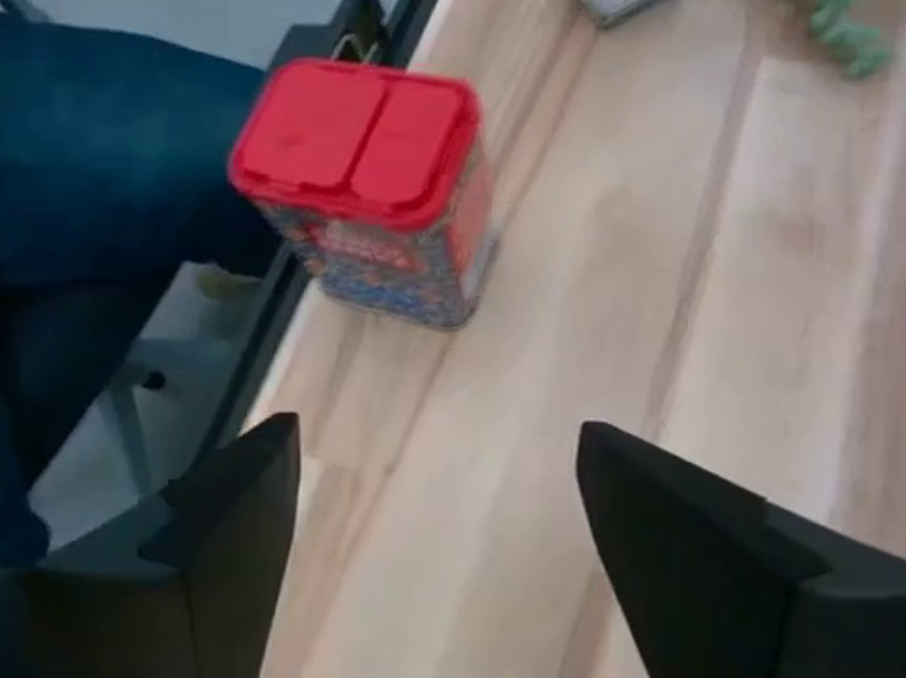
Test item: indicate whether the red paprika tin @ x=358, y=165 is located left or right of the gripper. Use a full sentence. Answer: In this image, the red paprika tin sits on the gripper's left.
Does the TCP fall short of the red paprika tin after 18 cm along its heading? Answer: no
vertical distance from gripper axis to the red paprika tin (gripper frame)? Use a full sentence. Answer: The end-effector-frame vertical offset from the gripper line to the red paprika tin comes out to 4.1 cm up.
